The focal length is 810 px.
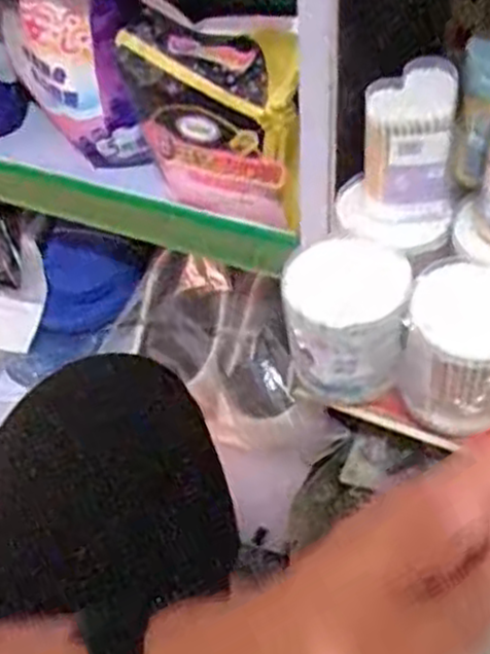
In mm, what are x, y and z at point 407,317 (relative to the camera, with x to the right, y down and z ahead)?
(86, -5, 426)

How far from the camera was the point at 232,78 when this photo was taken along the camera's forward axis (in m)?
0.519

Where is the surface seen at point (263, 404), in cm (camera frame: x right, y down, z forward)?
(1.7, 7.1, 73.8)

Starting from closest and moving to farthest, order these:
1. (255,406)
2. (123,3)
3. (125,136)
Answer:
(123,3) < (125,136) < (255,406)

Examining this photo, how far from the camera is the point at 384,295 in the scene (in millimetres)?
435

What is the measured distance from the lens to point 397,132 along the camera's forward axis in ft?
1.455

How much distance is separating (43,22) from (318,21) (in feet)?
0.848

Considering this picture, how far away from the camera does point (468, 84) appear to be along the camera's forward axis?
1.475ft

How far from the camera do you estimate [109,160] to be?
0.659 m

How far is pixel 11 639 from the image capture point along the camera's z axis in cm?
31.8

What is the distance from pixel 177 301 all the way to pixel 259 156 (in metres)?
0.287

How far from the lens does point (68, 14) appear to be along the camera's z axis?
60.1cm

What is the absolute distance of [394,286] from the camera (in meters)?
0.438

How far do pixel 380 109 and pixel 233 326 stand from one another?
36.5 cm

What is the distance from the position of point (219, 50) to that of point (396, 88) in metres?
0.140

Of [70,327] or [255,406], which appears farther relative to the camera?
[70,327]

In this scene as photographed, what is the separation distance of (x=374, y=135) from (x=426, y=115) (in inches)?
1.25

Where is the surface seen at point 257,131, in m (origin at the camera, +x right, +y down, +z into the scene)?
(0.009, -0.126, 0.521)

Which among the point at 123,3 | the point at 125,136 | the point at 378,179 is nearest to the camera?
the point at 378,179

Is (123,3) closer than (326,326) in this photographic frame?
No

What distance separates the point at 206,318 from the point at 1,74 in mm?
284

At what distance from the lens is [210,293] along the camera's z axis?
790 mm

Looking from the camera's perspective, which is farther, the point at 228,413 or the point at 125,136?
the point at 228,413
